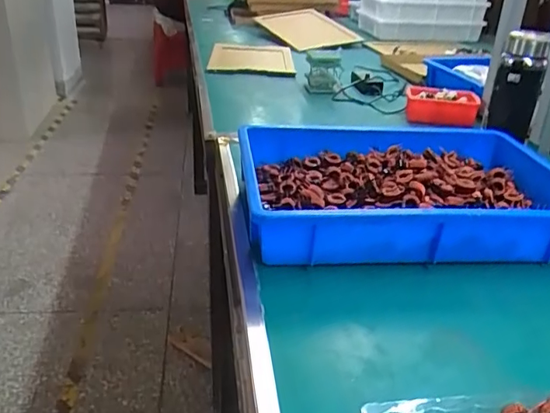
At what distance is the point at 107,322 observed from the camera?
1672 millimetres

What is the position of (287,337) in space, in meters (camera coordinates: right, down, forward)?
(0.012, 0.131, 0.518)

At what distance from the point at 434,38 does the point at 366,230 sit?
204.1 centimetres

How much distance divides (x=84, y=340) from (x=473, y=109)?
1184mm

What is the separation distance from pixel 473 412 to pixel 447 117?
84.9cm

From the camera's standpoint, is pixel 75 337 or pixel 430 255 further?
pixel 75 337

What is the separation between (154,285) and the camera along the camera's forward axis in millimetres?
1643

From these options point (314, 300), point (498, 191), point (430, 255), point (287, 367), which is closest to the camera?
point (287, 367)

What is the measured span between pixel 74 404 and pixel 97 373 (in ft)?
0.384

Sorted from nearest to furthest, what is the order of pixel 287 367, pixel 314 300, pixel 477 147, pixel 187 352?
pixel 287 367, pixel 314 300, pixel 477 147, pixel 187 352

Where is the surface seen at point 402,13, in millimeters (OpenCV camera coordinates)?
(583, -881, 2372)

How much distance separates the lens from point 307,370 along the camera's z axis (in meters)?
0.476

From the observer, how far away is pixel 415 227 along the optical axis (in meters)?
0.597

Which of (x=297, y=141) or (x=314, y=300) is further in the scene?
(x=297, y=141)

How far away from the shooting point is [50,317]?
1.498 metres

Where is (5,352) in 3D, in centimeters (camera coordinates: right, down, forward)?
(-71.5, 38.8, 137.7)

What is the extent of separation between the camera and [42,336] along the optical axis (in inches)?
56.74

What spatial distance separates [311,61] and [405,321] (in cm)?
114.2

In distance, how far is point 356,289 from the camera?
0.581 meters

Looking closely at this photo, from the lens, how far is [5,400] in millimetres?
1256

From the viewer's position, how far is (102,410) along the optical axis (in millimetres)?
1262

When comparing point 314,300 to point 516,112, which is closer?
point 314,300

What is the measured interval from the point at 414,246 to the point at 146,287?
1203 mm
